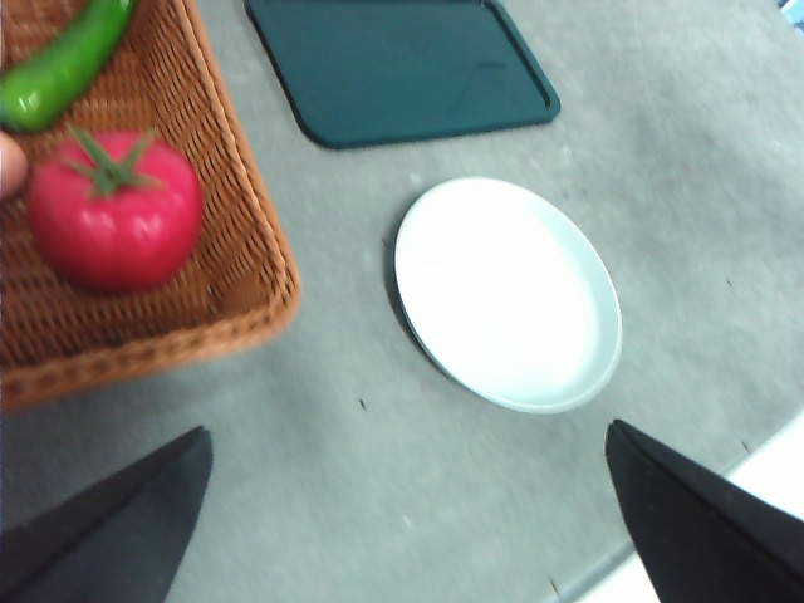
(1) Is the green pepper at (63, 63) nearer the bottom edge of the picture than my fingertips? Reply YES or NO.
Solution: NO.
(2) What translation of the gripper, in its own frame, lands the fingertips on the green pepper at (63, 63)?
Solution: Left 20.2 cm, up 8.5 cm, forward 25.3 cm.
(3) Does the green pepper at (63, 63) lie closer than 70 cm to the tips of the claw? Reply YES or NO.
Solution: YES.
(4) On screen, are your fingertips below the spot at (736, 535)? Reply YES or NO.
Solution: NO.
